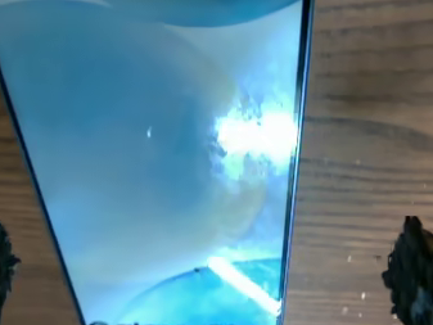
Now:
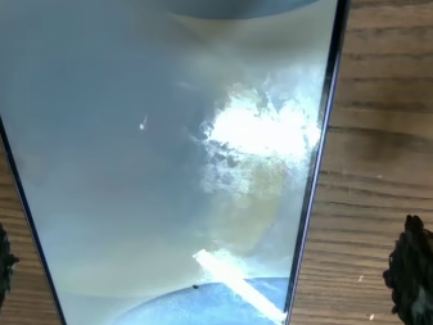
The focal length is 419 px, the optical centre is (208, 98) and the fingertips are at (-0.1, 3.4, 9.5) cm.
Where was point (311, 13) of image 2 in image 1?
[281, 19]
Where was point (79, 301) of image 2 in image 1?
[92, 287]
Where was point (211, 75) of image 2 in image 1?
[200, 78]
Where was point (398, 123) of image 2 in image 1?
[370, 113]
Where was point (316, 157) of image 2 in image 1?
[296, 150]
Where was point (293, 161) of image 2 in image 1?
[276, 153]
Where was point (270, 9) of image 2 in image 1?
[246, 17]
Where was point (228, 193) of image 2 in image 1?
[221, 182]
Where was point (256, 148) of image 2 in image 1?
[243, 140]
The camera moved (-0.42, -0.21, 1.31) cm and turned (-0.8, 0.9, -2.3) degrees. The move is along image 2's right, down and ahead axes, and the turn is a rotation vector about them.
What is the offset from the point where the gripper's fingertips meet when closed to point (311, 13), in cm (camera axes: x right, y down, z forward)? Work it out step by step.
Match in image 1: (281, 19)
Lens distortion: small
Without the rotation = (281, 19) rotated by (0.8, -0.9, 2.3) degrees = (278, 16)
Disparity in x = 278 - 311 = -33 px
Pixels from centre = 278 - 208 = 70 px
Depth = (focal length * move right - pixels from centre * move ahead) / disparity = (419 * (-0.42) - 70 * 1.31) / (-33) = (-175.98 - 91.7) / (-33) = -267.68 / (-33) = 8.1 cm
Right of the camera = (x - centre x) * depth / focal length = (311 - 208) * 8.1 / 419 = 2.0 cm
Down from the camera = (y - centre y) * depth / focal length = (13 - 98) * 8.1 / 419 = -1.6 cm
Offset = (right, down, depth) - fingertips = (2.0, -1.6, 8.1) - (-0.1, 3.4, 9.5) = (2.1, -5.0, -1.4) cm
Between the fingers? no
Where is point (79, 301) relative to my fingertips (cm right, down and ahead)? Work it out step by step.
Match in image 1: (92, 287)
Lens distortion: small
Without the rotation = (92, 287) rotated by (0.8, -0.9, 2.3) degrees = (78, 276)
Disparity in y = 276 - 301 = -25 px
Pixels from centre = 276 - 98 = 178 px
Depth = (focal length * move down - pixels from centre * move ahead) / disparity = (419 * (-0.21) - 178 * 1.31) / (-25) = (-87.99 - 233.18) / (-25) = -321.17 / (-25) = 12.8 cm
Right of the camera = (x - centre x) * depth / focal length = (79 - 208) * 12.8 / 419 = -3.9 cm
Down from the camera = (y - centre y) * depth / focal length = (301 - 98) * 12.8 / 419 = 6.2 cm
Offset = (right, down, depth) - fingertips = (-3.9, 6.2, 12.8) - (-0.1, 3.4, 9.5) = (-3.8, 2.8, 3.3) cm
Between the fingers? no
